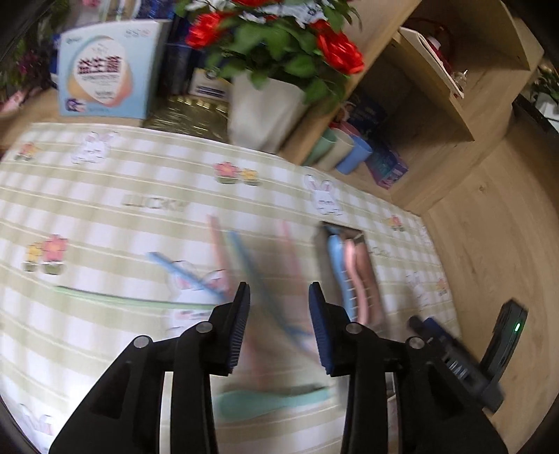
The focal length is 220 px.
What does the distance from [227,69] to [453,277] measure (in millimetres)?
786

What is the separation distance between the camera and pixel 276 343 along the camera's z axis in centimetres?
23.2

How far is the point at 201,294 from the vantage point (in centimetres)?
22.7

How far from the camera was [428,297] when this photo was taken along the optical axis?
0.425 m

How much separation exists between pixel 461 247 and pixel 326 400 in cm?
61.2

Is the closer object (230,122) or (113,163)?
(113,163)

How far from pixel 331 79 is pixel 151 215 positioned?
1.082 ft

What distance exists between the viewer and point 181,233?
0.835 feet

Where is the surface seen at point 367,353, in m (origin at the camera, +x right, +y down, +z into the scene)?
(0.031, 0.042, 0.061)

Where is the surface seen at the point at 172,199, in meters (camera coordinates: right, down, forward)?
(-0.148, -0.046, 0.274)

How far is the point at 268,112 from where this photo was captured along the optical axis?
342 millimetres

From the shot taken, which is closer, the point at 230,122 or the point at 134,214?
the point at 134,214

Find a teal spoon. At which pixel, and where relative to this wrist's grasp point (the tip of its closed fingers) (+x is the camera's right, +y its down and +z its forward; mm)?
(273, 402), offset (-5, 147, 47)

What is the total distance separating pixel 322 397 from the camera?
0.202m

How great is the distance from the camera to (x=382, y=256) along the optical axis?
0.413m

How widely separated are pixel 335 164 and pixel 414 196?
0.946 ft

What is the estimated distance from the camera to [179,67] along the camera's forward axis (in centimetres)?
38.1

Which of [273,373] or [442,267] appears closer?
[273,373]
